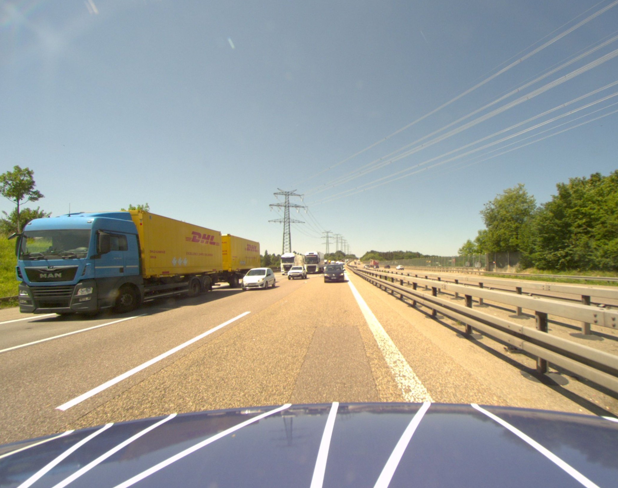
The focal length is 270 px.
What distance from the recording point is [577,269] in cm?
2846

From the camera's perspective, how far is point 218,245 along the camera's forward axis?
18.4 meters

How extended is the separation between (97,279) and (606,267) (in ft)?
134

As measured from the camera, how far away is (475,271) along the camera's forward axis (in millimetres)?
43345

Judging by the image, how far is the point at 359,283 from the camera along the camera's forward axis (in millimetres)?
21942

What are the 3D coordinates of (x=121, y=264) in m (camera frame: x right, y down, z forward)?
(-6.64, 0.81, 10.46)

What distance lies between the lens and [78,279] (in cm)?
919

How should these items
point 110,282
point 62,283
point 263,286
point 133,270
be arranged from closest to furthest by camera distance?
1. point 62,283
2. point 110,282
3. point 133,270
4. point 263,286

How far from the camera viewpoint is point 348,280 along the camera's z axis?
26774 millimetres

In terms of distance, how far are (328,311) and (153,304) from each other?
9.37 meters

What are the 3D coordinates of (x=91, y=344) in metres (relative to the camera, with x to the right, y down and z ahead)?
(-4.92, 2.34, 6.57)

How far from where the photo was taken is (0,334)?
841cm

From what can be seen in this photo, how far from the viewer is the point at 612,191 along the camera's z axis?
27.5 m

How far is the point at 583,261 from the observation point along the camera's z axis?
90.1 ft

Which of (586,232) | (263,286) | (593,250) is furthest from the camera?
(586,232)

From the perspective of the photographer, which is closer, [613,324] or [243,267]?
[613,324]

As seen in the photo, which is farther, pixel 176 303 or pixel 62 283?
pixel 176 303

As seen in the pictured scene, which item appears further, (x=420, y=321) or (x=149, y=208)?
(x=149, y=208)

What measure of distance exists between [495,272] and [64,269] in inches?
1780

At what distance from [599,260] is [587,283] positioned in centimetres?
537

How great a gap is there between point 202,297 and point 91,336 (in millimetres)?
8537

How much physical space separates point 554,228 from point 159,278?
39.4m

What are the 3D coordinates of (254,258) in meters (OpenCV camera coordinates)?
(-4.84, 1.49, 25.54)
